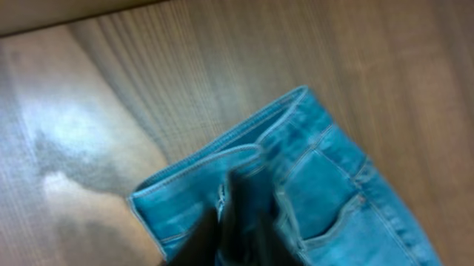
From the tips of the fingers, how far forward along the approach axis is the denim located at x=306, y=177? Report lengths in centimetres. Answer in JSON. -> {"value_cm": 9}
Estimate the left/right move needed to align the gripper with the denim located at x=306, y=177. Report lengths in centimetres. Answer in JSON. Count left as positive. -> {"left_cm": -6}
